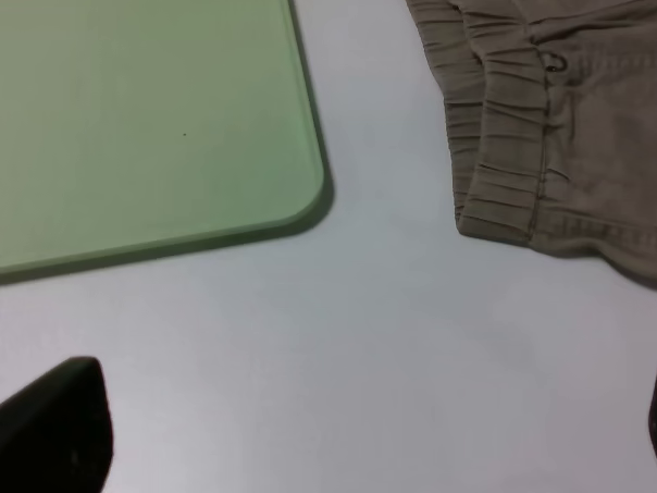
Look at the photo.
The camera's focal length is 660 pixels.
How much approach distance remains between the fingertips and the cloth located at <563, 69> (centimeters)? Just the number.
34.4

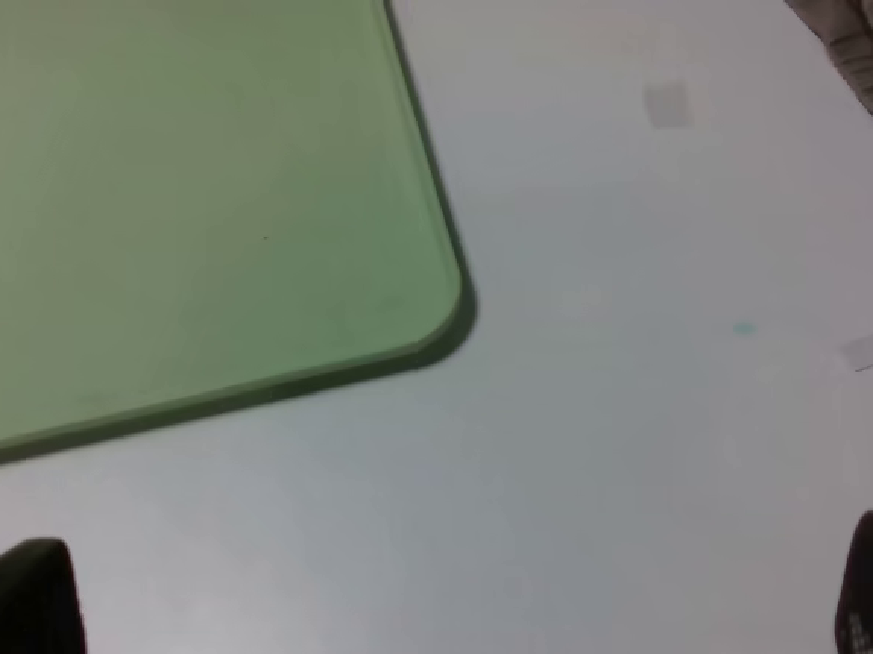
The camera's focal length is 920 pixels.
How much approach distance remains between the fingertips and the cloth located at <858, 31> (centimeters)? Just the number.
36.6

